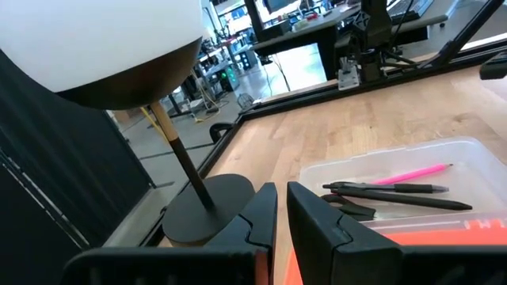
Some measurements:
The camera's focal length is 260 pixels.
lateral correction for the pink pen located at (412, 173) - right
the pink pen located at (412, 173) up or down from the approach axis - down
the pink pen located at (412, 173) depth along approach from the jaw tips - 7.8 inches
